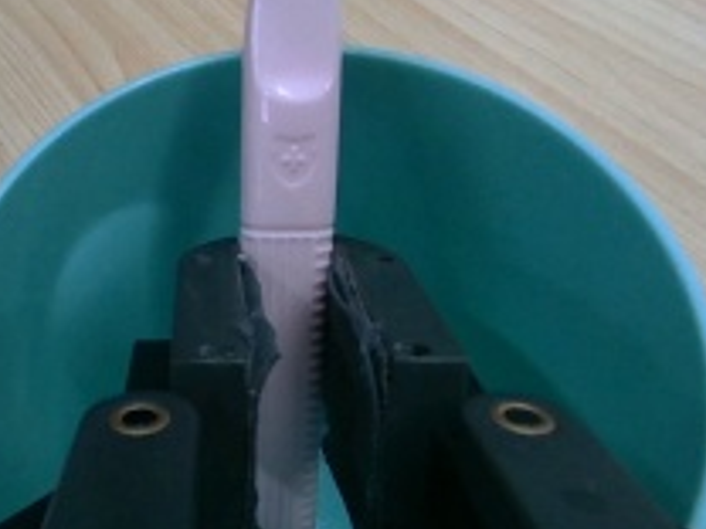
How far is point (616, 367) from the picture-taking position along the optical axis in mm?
101

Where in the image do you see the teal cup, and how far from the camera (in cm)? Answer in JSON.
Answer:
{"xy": [588, 259], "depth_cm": 10.5}

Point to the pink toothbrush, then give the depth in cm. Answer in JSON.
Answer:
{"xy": [286, 72], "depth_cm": 8.6}

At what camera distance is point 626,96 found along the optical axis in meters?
0.256

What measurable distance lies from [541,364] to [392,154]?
0.039m

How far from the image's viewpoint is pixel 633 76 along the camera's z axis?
262 millimetres

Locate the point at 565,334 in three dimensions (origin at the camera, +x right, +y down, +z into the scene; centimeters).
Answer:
(2.9, 1.0, 11.1)

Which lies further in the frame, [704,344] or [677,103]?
[677,103]

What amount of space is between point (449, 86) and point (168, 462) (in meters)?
0.066

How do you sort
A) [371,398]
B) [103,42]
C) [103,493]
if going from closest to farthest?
[103,493] → [371,398] → [103,42]

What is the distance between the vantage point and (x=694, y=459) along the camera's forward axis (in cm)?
7.1

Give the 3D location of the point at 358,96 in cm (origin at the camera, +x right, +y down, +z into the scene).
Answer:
(0.0, -2.1, 9.2)

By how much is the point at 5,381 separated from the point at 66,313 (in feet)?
0.058

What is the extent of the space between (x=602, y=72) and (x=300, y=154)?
20.0 centimetres

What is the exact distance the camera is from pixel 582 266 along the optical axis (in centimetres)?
10.6

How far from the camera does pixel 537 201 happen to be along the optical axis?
109mm

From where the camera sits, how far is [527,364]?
12.1 cm

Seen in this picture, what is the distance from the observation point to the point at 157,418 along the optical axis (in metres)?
0.069

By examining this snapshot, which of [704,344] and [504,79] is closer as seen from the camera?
[704,344]
